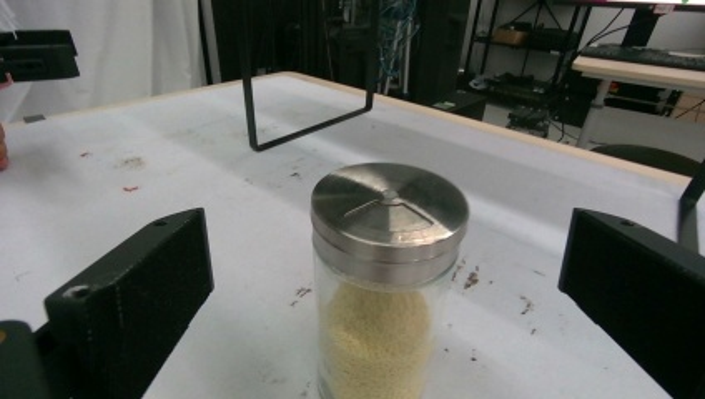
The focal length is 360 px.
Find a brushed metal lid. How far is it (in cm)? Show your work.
Pixel: (389, 211)
Edge pixels: (313, 223), (466, 223)
Size in pixels = 466 - 313 = 153 px
Actual size ≈ 4.4 cm
Distance = focal length · actual size / size in pixels = 360 · 4.4 / 153 = 10.4 cm
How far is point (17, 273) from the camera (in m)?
0.215
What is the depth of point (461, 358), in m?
0.179
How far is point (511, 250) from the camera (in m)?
0.253
